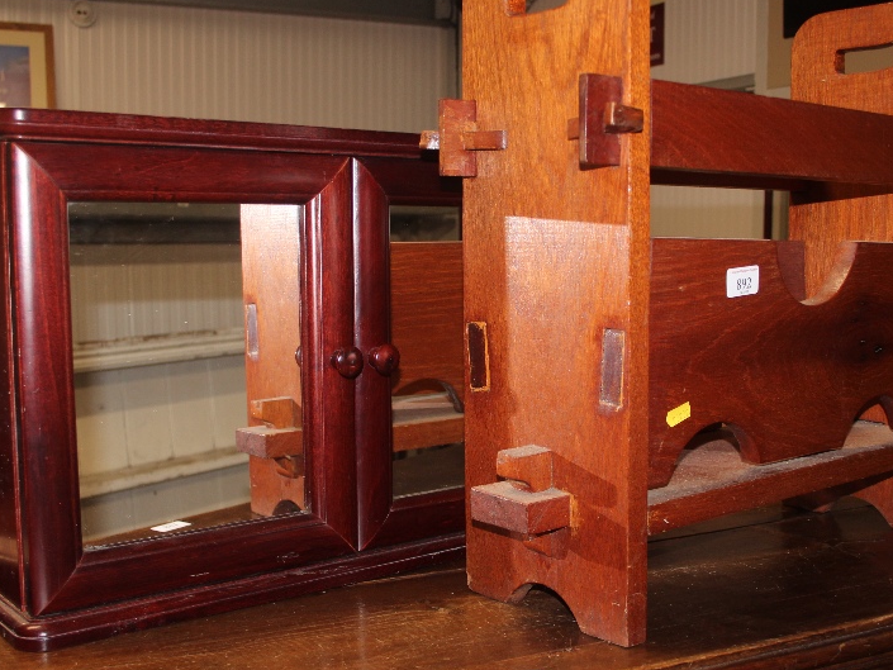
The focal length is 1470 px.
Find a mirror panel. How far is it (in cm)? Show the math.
Position in the image: (157, 366)
Endpoints: (155, 204), (160, 533)
Size in the image = √((160 − 155)² + (533 − 204)²) = 329 px
Physical size ≈ 25.8 cm
Distance from the camera = focal length × physical size / size in the image = 1470 × 25.8 / 329 = 115.3 cm
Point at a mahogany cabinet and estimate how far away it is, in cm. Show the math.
Position in the image: (284, 367)
Endpoints: (155, 622), (234, 124)
Size in the image = √((234 − 155)² + (622 − 124)²) = 504 px
Physical size ≈ 39.3 cm
Distance from the camera = focal length × physical size / size in the image = 1470 × 39.3 / 504 = 114.6 cm
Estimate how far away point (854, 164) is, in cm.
122.6
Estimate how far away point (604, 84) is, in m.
1.018
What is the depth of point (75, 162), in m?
1.064
